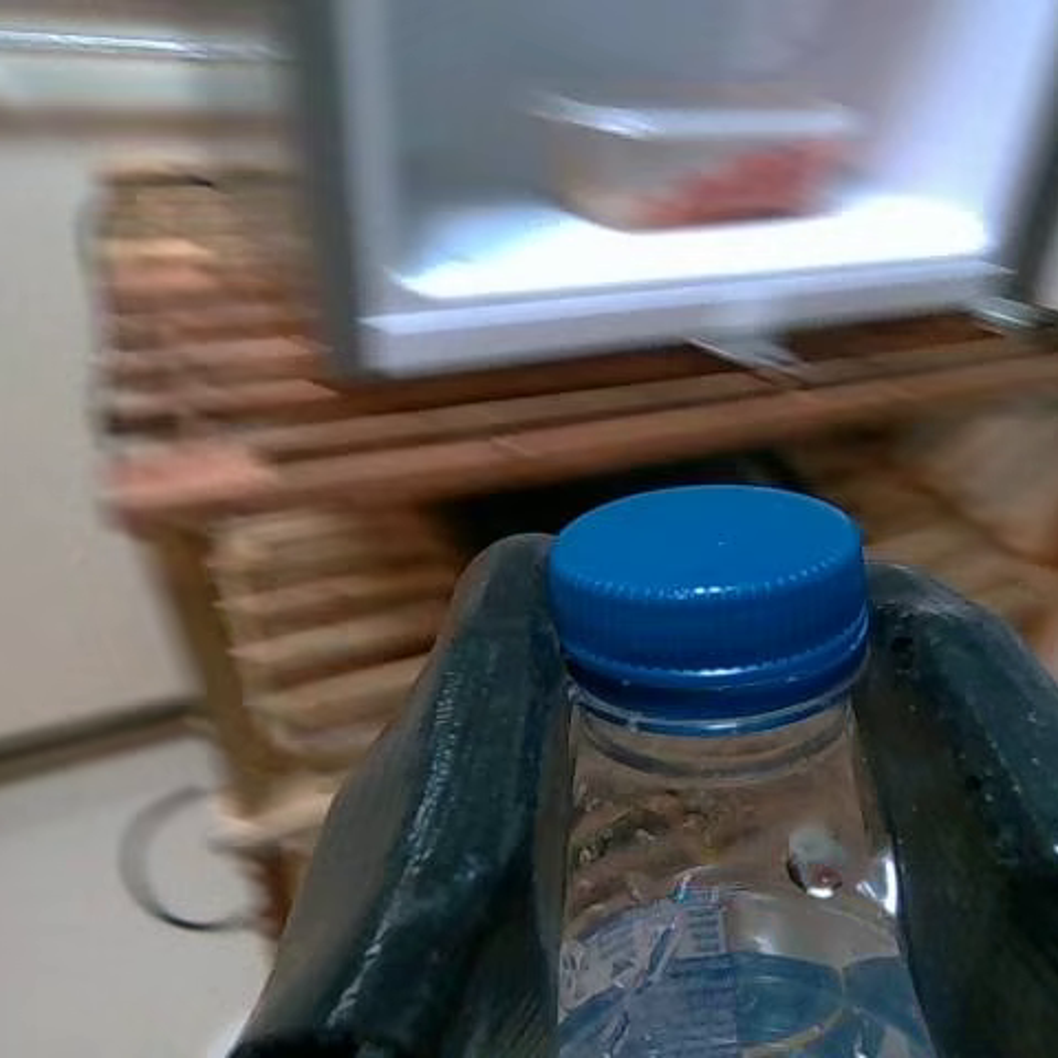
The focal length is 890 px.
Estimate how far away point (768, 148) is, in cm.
47.8
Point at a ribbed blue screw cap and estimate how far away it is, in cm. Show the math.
Pixel: (710, 585)
Endpoints: (554, 619), (866, 599)
Apparent size = sqrt((866 - 554)^2 + (619 - 599)^2) = 313 px
Physical size: about 2.7 cm
Distance = focal length * physical size / apparent size = 890 * 2.7 / 313 = 7.7 cm
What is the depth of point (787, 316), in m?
0.456
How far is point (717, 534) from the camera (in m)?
0.082
